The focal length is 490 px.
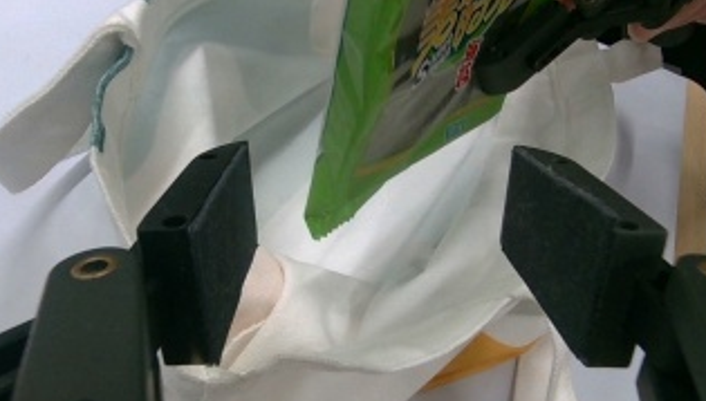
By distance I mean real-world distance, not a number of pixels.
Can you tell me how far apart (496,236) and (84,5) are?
33.8 cm

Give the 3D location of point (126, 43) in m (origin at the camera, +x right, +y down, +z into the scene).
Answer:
(-0.072, -0.050, 0.153)

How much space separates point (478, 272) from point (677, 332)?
151 millimetres

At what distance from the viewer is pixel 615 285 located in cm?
8.0

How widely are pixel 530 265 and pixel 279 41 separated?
21.4 centimetres

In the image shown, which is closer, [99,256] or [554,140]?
[99,256]

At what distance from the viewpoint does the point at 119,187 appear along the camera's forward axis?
149mm

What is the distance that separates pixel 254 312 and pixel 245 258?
93 millimetres

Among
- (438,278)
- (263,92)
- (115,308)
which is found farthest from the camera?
(263,92)

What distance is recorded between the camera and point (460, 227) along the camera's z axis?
230 mm

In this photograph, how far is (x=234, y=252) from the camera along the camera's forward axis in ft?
0.319

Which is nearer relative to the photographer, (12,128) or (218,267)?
(218,267)

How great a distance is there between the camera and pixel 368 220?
0.277 meters

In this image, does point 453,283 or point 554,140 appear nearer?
point 453,283

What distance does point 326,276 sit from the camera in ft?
0.714

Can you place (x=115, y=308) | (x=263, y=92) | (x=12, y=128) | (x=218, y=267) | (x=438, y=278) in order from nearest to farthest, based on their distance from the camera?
(x=115, y=308), (x=218, y=267), (x=12, y=128), (x=438, y=278), (x=263, y=92)

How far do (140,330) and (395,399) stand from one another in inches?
5.76

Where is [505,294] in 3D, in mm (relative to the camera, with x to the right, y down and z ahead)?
(54, 34, 175)

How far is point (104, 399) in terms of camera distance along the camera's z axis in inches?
2.04

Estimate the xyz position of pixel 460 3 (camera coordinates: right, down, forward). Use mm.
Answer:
(33, -61, 149)

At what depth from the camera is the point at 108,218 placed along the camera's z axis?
0.842 ft

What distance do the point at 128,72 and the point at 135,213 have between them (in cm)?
5.0

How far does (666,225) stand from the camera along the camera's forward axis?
0.318 meters
